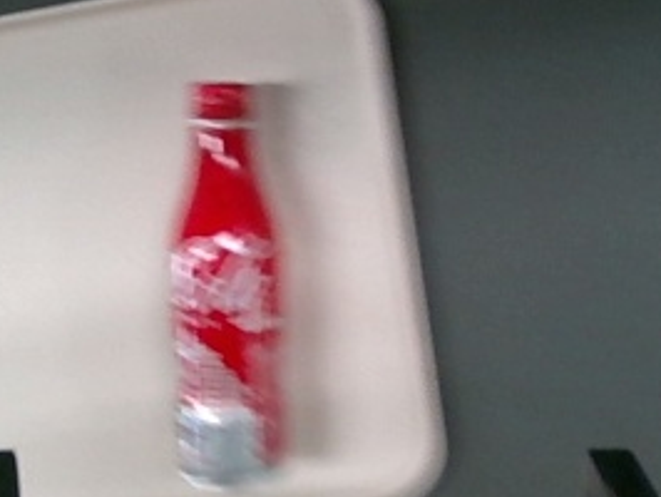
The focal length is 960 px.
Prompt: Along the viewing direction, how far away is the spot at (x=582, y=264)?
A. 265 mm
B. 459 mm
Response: B.

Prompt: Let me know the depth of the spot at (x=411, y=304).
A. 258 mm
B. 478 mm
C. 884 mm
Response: B.

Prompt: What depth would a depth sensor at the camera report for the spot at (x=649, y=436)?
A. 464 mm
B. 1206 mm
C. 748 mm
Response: A.

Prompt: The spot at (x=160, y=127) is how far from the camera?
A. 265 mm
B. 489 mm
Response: B.

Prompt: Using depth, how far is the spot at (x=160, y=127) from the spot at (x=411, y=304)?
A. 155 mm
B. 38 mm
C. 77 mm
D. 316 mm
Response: A.

